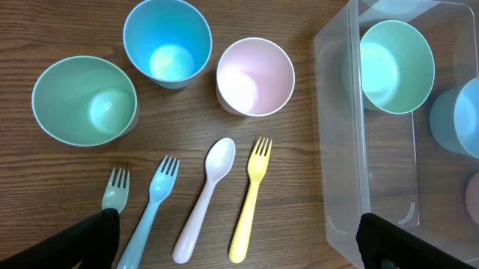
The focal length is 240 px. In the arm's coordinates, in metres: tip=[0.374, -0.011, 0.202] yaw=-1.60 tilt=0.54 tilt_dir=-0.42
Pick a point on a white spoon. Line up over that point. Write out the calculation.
White spoon: at (220, 158)
Going straight down, the gripper lands at: (201, 168)
Error right in the image: about 0.022 m
Error up in the image: about 0.013 m
Image right, in the arm's axes = (cos(yaw), sin(yaw)) = (cos(-1.60), sin(-1.60)) = (-0.029, -1.000)
Image up, in the arm's axes = (-sin(yaw), cos(yaw)) = (1.000, -0.029)
Move = error right * image right + error up * image up = 0.022 * (-0.029, -1.000) + 0.013 * (1.000, -0.029) = (0.012, -0.022) m
Target = tip + move = (0.374, -0.011) + (0.012, -0.022) = (0.386, -0.033) m
Distance to move = sqrt(0.012^2 + (-0.022)^2) = 0.025 m
Lined up already (within 0.02 m)? 0.025 >= 0.02, so no
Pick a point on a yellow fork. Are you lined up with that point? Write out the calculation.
Yellow fork: at (258, 161)
Going straight down, the gripper lands at: (201, 168)
Error right in the image: about 0.071 m
Error up in the image: about 0.009 m
Image right, in the arm's axes = (cos(yaw), sin(yaw)) = (cos(-1.60), sin(-1.60)) = (-0.029, -1.000)
Image up, in the arm's axes = (-sin(yaw), cos(yaw)) = (1.000, -0.029)
Move = error right * image right + error up * image up = 0.071 * (-0.029, -1.000) + 0.009 * (1.000, -0.029) = (0.007, -0.071) m
Target = tip + move = (0.374, -0.011) + (0.007, -0.071) = (0.381, -0.082) m
Distance to move = sqrt(0.007^2 + (-0.071)^2) = 0.071 m
Lined up (within 0.02 m)? 0.071 >= 0.02, so no
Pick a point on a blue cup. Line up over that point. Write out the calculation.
Blue cup: at (167, 32)
Going straight down, the gripper lands at: (201, 168)
Error right in the image: about -0.042 m
Error up in the image: about 0.152 m
Image right, in the arm's axes = (cos(yaw), sin(yaw)) = (cos(-1.60), sin(-1.60)) = (-0.029, -1.000)
Image up, in the arm's axes = (-sin(yaw), cos(yaw)) = (1.000, -0.029)
Move = error right * image right + error up * image up = -0.042 * (-0.029, -1.000) + 0.152 * (1.000, -0.029) = (0.153, 0.038) m
Target = tip + move = (0.374, -0.011) + (0.153, 0.038) = (0.527, 0.027) m
Distance to move = sqrt(0.153^2 + 0.038^2) = 0.158 m
Lined up already (within 0.02 m)? 0.158 >= 0.02, so no
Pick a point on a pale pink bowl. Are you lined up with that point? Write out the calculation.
Pale pink bowl: at (255, 72)
Going straight down, the gripper lands at: (201, 168)
Error right in the image: about 0.060 m
Error up in the image: about 0.116 m
Image right, in the arm's axes = (cos(yaw), sin(yaw)) = (cos(-1.60), sin(-1.60)) = (-0.029, -1.000)
Image up, in the arm's axes = (-sin(yaw), cos(yaw)) = (1.000, -0.029)
Move = error right * image right + error up * image up = 0.060 * (-0.029, -1.000) + 0.116 * (1.000, -0.029) = (0.114, -0.063) m
Target = tip + move = (0.374, -0.011) + (0.114, -0.063) = (0.488, -0.074) m
Distance to move = sqrt(0.114^2 + (-0.063)^2) = 0.130 m
Lined up (within 0.02 m)? 0.130 >= 0.02, so no
